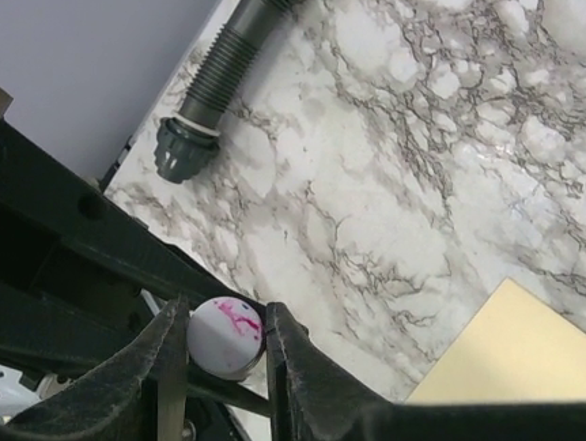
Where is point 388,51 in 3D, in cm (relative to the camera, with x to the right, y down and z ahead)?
(8.3, -14.9, 48.4)

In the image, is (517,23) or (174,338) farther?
(517,23)

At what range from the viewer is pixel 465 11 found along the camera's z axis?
44.9 centimetres

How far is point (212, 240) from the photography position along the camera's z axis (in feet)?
1.890

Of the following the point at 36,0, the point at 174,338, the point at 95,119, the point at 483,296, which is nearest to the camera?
the point at 174,338

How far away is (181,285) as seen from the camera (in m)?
0.166

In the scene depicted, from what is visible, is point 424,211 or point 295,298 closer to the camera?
point 424,211

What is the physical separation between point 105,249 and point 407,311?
1.068 feet

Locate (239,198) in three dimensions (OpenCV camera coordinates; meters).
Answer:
(-0.056, -0.023, 0.561)

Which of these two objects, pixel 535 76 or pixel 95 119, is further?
pixel 95 119

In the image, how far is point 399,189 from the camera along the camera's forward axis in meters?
0.460

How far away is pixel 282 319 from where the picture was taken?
0.125 meters

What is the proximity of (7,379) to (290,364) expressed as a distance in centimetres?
44.3

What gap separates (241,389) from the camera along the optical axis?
0.170 m

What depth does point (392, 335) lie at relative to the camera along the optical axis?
44.5 cm

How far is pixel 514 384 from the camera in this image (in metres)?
0.388

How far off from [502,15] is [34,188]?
397 millimetres

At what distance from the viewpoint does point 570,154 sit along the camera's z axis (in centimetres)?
39.0

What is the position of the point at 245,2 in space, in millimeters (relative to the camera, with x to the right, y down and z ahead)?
(-47, -211, 521)

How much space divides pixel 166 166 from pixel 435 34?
28.8 cm

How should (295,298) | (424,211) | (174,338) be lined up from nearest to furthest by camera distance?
(174,338) → (424,211) → (295,298)

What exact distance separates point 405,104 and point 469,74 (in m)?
0.055

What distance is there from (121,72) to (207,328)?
58.6cm
